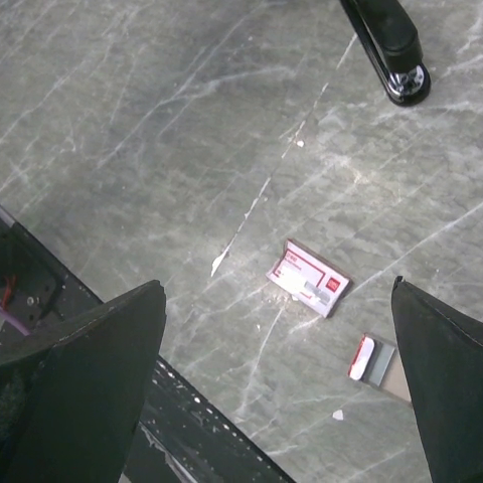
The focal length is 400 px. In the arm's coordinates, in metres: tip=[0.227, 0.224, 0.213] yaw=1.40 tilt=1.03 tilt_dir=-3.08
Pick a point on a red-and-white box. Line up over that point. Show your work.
Red-and-white box: pixel (301, 272)
Going straight down, the gripper lands at: (374, 287)
Gap right in the picture ≈ -0.061 m
Gap up in the picture ≈ 0.013 m
Picture right, in the arm's axes = (cos(yaw), sin(yaw)) = (cos(1.40), sin(1.40)) = (0.170, 0.985)
Picture up, in the arm's axes = (-sin(yaw), cos(yaw)) = (-0.985, 0.170)
Move = gap right × picture right + gap up × picture up = -0.061 × (0.170, 0.985) + 0.013 × (-0.985, 0.170) = (-0.023, -0.058) m
Goal = tip + move = (0.227, 0.224) + (-0.023, -0.058) = (0.204, 0.166) m
Length of the move = √((-0.023)² + (-0.058)²) = 0.062 m
Lined up already (within 0.02 m)? 0.062 ≥ 0.02, so no
